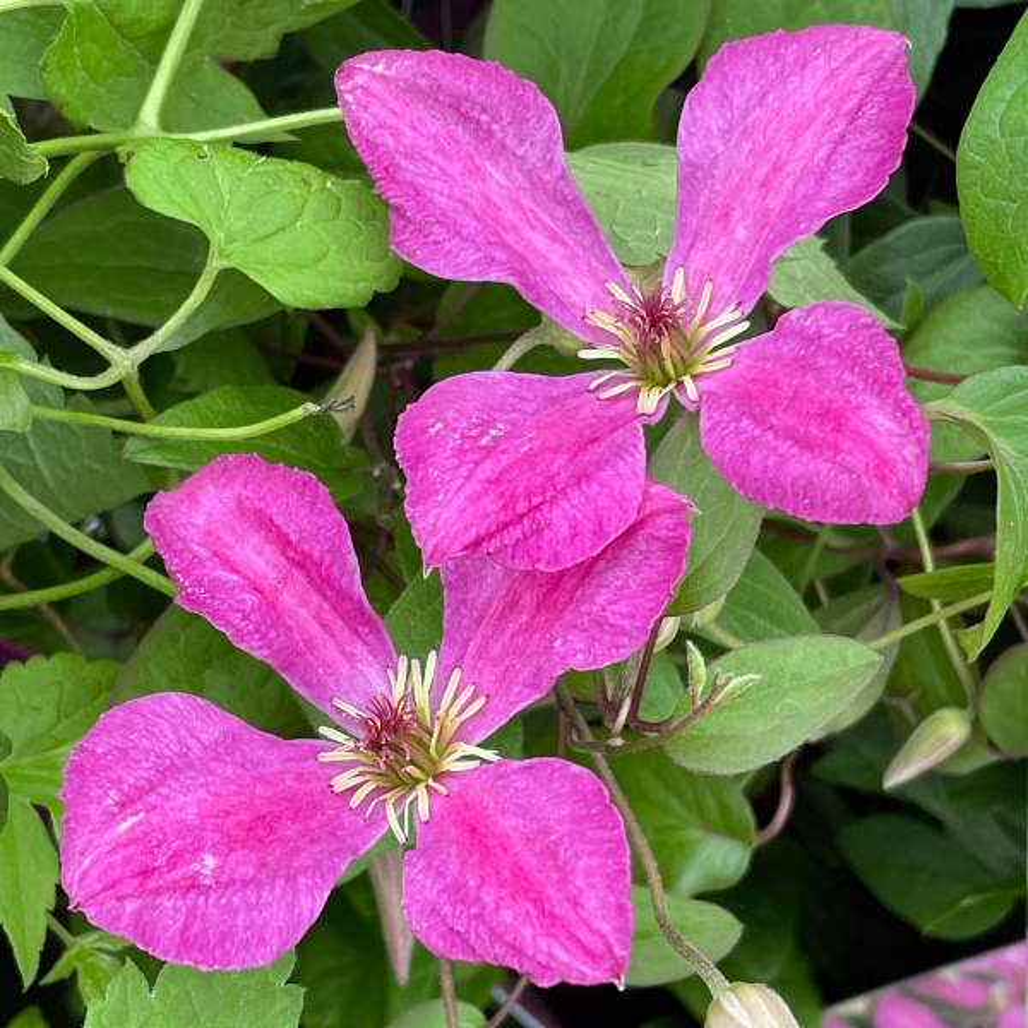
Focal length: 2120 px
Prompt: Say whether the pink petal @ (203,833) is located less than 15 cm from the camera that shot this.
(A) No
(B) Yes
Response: (A) No

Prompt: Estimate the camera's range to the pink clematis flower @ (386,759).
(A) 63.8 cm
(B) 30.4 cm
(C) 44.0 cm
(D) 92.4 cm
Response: (B) 30.4 cm

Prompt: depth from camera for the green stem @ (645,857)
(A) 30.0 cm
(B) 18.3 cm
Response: (A) 30.0 cm

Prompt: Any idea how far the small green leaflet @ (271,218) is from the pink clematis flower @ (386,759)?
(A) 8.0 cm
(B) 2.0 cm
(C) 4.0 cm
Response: (A) 8.0 cm

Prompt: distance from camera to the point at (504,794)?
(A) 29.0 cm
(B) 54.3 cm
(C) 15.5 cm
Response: (A) 29.0 cm

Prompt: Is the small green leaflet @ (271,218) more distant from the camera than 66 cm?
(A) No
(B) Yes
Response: (A) No

